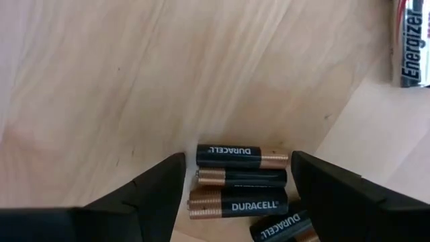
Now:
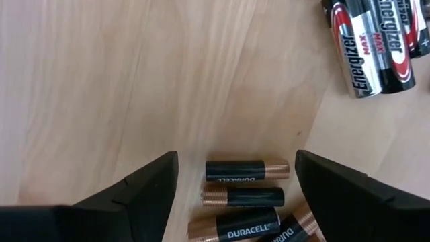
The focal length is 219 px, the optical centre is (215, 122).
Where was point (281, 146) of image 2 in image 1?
[304, 127]
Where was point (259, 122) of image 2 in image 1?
[286, 96]
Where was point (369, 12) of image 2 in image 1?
out of view
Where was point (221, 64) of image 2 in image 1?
[259, 21]
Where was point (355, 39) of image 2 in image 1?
[421, 17]
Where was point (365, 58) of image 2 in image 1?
[427, 41]
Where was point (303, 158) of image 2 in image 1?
on the gripper
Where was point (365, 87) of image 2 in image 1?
[416, 76]
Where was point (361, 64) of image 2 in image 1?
[420, 48]
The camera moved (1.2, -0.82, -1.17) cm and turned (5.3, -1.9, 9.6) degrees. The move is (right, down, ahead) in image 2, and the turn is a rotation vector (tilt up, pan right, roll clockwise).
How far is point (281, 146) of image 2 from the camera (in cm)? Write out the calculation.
Match in image 1: (304, 127)
Lens distortion: small
Corrected for the turn = (304, 127) rotated by (-5.3, 1.9, -9.6) degrees = (314, 132)
Parallax in x = 314 - 281 = 33 px
Pixels from centre = 314 - 215 = 99 px
Depth = (focal length * move right - pixels from centre * move ahead) / parallax = (219 * 1.2 - 99 * (-1.17)) / 33 = (262.8 - (-115.83)) / 33 = 378.63 / 33 = 11.5 cm
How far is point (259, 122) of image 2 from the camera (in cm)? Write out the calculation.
Match in image 1: (286, 96)
Lens distortion: small
Corrected for the turn = (286, 96) rotated by (-5.3, 1.9, -9.6) degrees = (290, 104)
Parallax in x = 290 - 259 = 31 px
Pixels from centre = 290 - 215 = 75 px
Depth = (focal length * move right - pixels from centre * move ahead) / parallax = (219 * 1.2 - 75 * (-1.17)) / 31 = (262.8 - (-87.75)) / 31 = 350.55 / 31 = 11.3 cm
